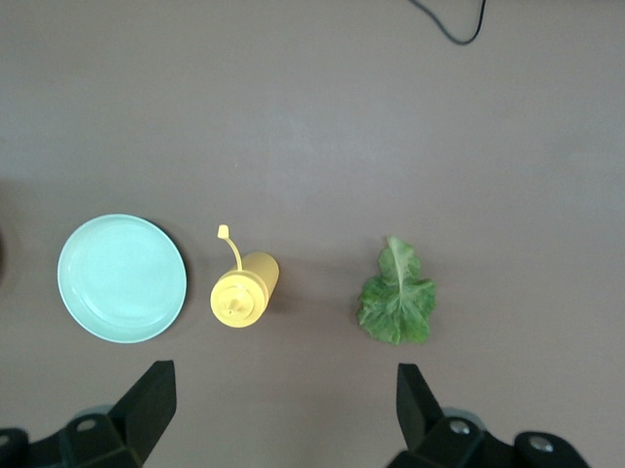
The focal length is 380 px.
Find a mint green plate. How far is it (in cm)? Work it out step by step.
Location: (122, 275)
Edge pixels: (58, 278), (186, 278)
Size in the image = 186 − 58 = 128 px
Physical size ≈ 19.6 cm
Distance = focal length × physical size / size in the image = 380 × 19.6 / 128 = 58.2 cm
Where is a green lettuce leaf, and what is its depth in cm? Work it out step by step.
Location: (395, 299)
Edge pixels: (381, 340), (419, 262)
Size in the image = √((419 − 381)² + (340 − 262)²) = 87 px
Physical size ≈ 13.5 cm
Distance = focal length × physical size / size in the image = 380 × 13.5 / 87 = 59.0 cm
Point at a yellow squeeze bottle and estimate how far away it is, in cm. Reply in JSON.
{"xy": [241, 292], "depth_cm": 41.7}
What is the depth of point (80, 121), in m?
0.568
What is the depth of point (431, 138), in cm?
55.7
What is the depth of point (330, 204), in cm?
57.2
